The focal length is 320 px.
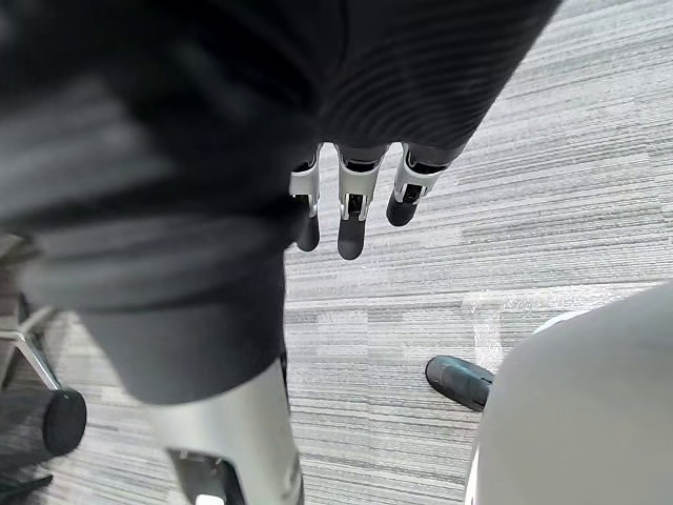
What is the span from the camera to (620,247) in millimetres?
468

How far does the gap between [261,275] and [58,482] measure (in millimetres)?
1254

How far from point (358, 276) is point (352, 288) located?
0.089ft

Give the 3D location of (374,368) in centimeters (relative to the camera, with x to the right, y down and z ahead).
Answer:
(8.6, 18.9, 57.6)

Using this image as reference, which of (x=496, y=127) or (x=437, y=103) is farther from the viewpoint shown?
(x=496, y=127)

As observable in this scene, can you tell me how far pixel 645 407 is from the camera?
129 mm

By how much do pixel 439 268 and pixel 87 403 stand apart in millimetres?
1000

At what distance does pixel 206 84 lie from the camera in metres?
0.040

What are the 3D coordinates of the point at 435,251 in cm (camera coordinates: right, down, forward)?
(19.7, -2.2, 57.6)

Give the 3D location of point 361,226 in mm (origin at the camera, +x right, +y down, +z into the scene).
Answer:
(18, -20, 168)

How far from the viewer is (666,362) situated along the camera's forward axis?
132 millimetres

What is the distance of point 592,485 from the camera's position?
0.430ft

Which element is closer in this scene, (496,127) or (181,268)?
(181,268)

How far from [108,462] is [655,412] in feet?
3.487

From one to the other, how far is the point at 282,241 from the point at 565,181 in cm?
62.4

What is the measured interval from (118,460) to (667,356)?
40.94 inches

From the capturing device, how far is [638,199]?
47.2 centimetres

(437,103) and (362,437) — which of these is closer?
(437,103)

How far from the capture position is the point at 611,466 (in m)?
0.129

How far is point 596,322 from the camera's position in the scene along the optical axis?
0.171 m

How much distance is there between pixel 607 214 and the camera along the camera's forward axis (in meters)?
0.485

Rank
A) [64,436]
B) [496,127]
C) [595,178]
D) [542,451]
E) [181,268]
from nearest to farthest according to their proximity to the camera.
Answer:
[181,268]
[542,451]
[595,178]
[496,127]
[64,436]

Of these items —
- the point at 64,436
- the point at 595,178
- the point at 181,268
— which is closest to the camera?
the point at 181,268
